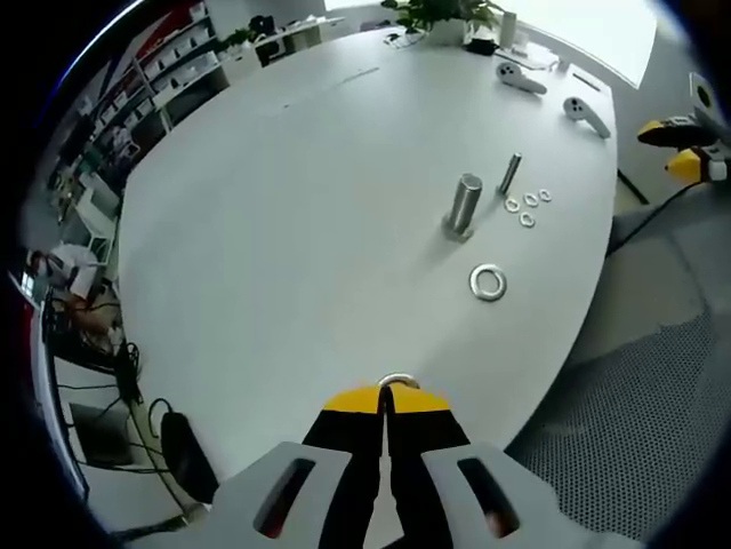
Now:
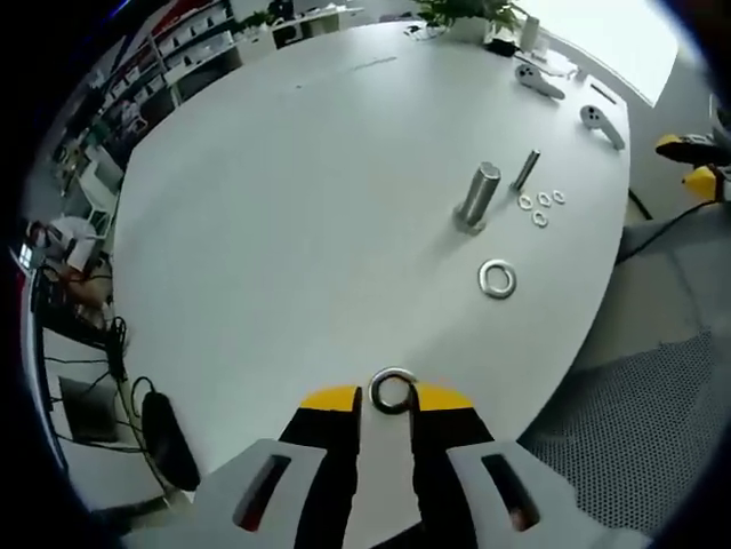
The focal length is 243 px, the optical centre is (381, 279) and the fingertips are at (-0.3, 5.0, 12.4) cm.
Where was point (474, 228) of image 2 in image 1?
[462, 235]
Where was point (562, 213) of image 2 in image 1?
[549, 211]
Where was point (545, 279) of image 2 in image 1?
[534, 279]
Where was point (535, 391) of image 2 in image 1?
[528, 392]
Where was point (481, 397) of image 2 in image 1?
[474, 401]
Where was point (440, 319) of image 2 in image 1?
[435, 326]
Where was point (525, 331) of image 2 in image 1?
[518, 331]
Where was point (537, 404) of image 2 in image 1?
[532, 405]
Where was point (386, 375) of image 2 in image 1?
[389, 381]
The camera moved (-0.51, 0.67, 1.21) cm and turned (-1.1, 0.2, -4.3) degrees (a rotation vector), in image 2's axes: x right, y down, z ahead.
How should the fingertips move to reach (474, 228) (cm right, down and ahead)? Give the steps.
Match in image 1: (462, 235)
Lens distortion: small
With the camera's turn undone = (462, 235) rotated by (1.1, -0.2, 4.3) degrees = (465, 236)
Parallax in x = 465 − 474 = -9 px, too small to triangulate
Estimated depth ≈ 20.7 cm
Right of the camera ≈ 8.5 cm
Down from the camera ≈ -4.7 cm
From the fingertips = (right, down, depth) − fingertips = (8.5, -4.7, 20.7) − (-0.3, 5.0, 12.4) = (8.8, -9.7, 8.3) cm
If I closed now, would that point be between the fingertips? no
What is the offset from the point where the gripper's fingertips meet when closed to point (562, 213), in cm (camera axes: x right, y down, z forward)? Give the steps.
Match in image 1: (549, 211)
Lens distortion: too large to triangulate
Estimated depth ≈ 21.8 cm
Right of the camera ≈ 21.2 cm
Down from the camera ≈ -7.7 cm
From the fingertips = (right, down, depth) − fingertips = (21.2, -7.7, 21.8) − (-0.3, 5.0, 12.4) = (21.5, -12.7, 9.4) cm
If I closed now, would that point be between the fingertips? no
